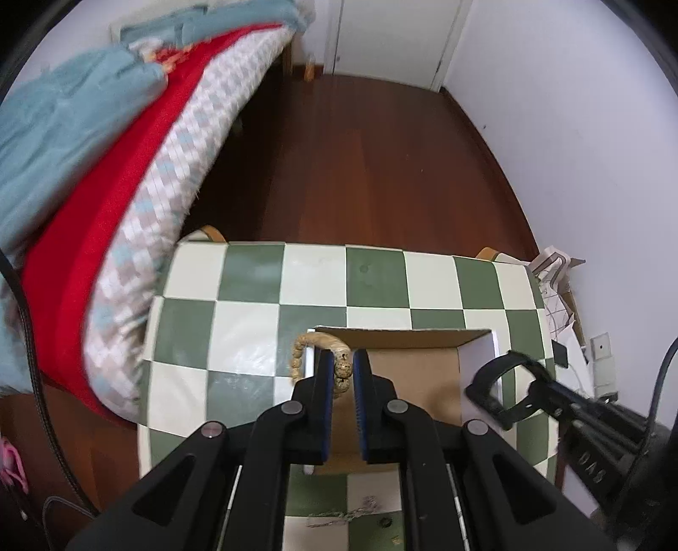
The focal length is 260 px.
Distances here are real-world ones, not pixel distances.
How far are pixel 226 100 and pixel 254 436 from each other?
72.8cm

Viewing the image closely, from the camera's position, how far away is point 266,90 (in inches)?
51.79

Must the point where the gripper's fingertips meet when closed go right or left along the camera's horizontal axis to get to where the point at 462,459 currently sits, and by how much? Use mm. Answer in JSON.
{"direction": "right", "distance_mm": 35}

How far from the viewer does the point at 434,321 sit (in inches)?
11.91

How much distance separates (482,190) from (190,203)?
1.282 metres

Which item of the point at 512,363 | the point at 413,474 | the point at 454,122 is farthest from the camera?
the point at 454,122

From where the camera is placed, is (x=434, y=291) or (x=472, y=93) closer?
(x=434, y=291)

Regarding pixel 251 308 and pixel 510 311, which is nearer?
pixel 251 308

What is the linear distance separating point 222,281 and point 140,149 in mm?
339

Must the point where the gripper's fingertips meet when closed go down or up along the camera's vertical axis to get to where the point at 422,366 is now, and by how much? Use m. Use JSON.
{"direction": "down", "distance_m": 0.054}

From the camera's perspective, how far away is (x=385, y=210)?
95.3 centimetres

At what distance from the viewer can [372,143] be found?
1.132 m

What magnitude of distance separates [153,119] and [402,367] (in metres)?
0.654

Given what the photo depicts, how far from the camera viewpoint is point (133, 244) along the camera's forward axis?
0.283m

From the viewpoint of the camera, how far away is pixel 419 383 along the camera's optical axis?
0.881ft

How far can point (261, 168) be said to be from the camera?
3.207 ft

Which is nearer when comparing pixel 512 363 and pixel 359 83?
pixel 512 363

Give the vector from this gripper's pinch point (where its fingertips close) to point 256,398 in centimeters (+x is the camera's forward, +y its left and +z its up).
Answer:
(11.3, 8.8, -8.0)

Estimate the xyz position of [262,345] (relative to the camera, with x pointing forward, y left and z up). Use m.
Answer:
(0.268, 0.086, -0.062)

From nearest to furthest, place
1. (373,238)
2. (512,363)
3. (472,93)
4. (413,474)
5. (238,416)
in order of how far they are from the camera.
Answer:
1. (413,474)
2. (512,363)
3. (238,416)
4. (373,238)
5. (472,93)

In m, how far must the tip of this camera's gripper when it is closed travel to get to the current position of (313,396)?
0.048

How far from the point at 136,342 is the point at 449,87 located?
7.717 ft

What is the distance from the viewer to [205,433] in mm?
57

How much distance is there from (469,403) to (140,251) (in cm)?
47.7

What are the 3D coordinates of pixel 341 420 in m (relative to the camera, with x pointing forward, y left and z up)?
(0.244, 0.000, -0.137)

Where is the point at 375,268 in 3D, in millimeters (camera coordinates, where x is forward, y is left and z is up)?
(322, -42, 25)

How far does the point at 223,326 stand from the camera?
270mm
